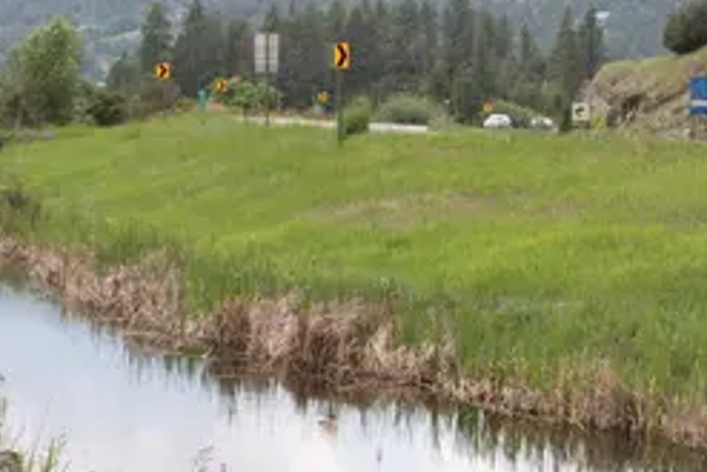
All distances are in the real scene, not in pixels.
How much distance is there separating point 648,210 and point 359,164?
10984mm

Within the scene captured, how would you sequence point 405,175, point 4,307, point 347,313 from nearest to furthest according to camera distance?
point 347,313, point 4,307, point 405,175

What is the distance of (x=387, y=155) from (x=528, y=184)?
20.9ft

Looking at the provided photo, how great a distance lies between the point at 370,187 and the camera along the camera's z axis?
34.4 metres

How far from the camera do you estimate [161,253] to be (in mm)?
26049

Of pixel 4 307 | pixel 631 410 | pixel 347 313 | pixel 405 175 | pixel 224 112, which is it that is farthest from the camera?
pixel 224 112

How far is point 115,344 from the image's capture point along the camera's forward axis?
22.2 m

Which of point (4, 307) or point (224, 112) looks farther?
point (224, 112)

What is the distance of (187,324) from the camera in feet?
73.3

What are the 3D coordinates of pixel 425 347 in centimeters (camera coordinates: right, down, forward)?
(101, 160, 1952)

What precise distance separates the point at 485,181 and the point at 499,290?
33.7 ft

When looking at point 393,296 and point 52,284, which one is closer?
point 393,296

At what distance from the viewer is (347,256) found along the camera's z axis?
89.1ft

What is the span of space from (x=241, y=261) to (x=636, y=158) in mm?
11761

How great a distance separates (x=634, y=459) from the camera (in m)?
16.2

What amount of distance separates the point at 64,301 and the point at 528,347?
10.8 meters

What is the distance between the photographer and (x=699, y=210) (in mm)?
27567

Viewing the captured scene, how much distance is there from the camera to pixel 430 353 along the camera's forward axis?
63.6 feet

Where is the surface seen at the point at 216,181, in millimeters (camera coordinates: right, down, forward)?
(-4078, -1616, 40197)

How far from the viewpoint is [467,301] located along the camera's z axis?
21615mm

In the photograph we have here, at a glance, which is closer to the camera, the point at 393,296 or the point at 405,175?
the point at 393,296

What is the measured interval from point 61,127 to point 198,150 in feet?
94.8

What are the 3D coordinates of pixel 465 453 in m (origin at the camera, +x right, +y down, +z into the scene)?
(1.35, 2.65, 16.68)
